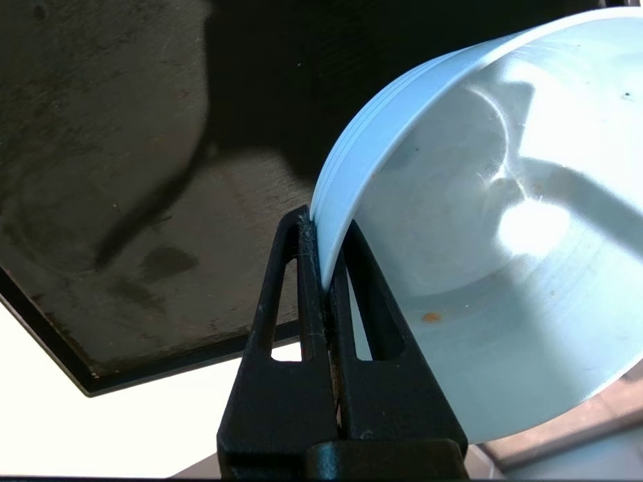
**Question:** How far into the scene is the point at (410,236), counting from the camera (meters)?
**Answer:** The depth of the point at (410,236) is 0.170 m.

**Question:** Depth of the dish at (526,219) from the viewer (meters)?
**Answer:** The dish at (526,219) sits 0.172 m from the camera.

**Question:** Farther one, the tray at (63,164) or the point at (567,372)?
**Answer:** Measured from the camera, the farther of the tray at (63,164) and the point at (567,372) is the tray at (63,164).

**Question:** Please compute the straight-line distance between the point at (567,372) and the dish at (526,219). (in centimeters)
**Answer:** The direct distance between the point at (567,372) and the dish at (526,219) works out to 5.5 cm.

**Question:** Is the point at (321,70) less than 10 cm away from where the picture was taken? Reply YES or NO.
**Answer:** NO.

